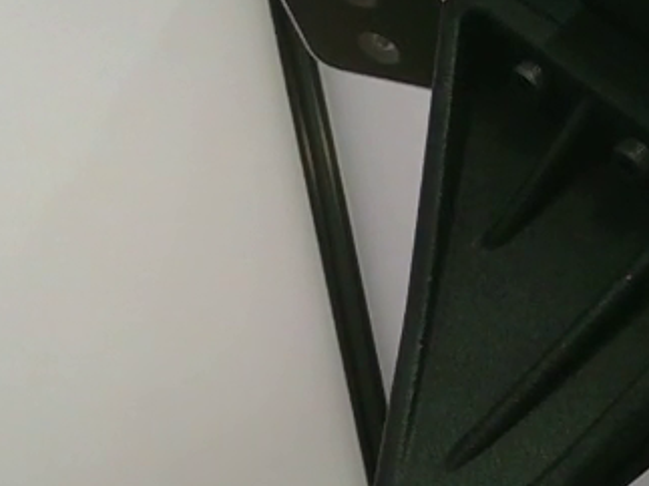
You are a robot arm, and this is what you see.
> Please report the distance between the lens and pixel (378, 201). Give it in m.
approx. 0.924 metres
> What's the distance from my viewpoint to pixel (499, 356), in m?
approx. 0.118 metres
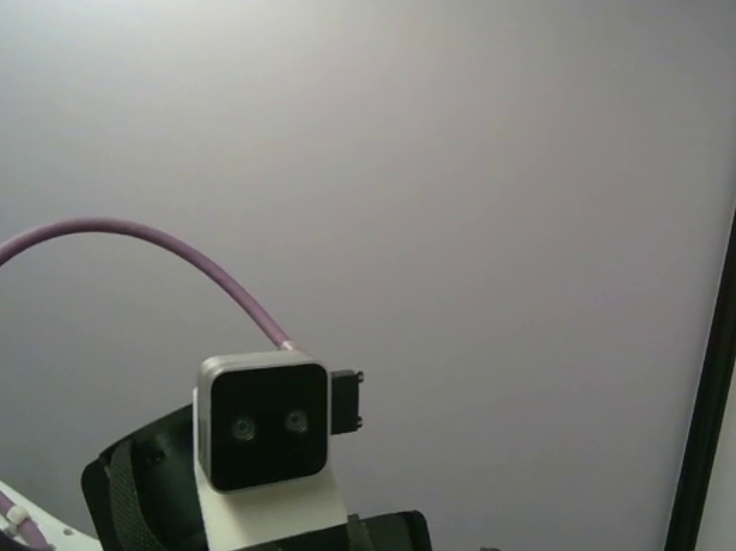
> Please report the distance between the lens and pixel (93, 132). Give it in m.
approx. 0.599 metres
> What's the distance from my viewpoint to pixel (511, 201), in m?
approx. 0.722 metres
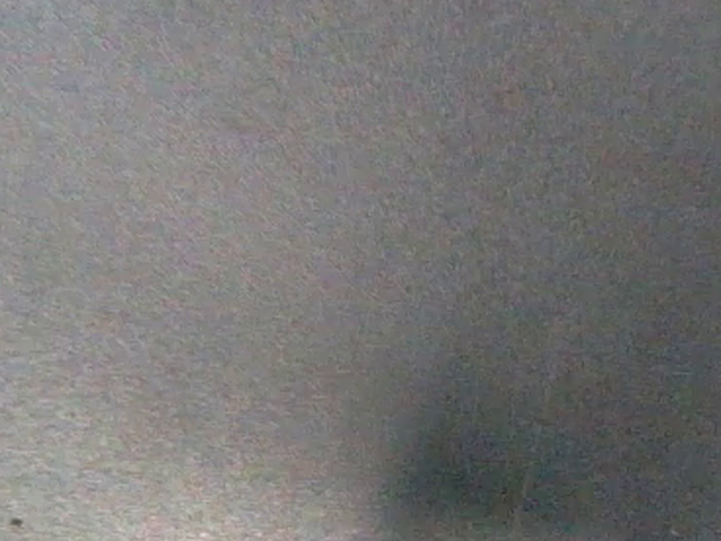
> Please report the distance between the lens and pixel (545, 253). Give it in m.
approx. 0.108 metres
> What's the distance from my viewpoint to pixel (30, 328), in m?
approx. 0.124 metres
